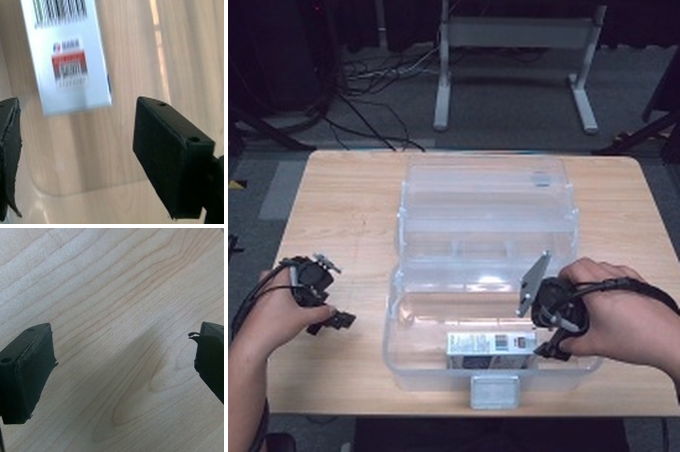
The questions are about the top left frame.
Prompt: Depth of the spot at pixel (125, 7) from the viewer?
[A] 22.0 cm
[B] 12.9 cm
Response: [A] 22.0 cm

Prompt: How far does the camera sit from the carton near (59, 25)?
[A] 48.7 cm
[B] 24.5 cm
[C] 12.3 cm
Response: [C] 12.3 cm

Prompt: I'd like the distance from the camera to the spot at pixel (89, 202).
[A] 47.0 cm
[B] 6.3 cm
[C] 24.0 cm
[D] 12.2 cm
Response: [C] 24.0 cm

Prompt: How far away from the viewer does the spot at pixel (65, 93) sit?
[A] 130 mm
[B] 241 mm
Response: [A] 130 mm

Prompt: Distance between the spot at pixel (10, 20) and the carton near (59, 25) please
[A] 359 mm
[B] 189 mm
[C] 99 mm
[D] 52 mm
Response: [C] 99 mm

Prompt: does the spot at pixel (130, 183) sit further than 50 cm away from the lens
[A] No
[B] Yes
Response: [A] No

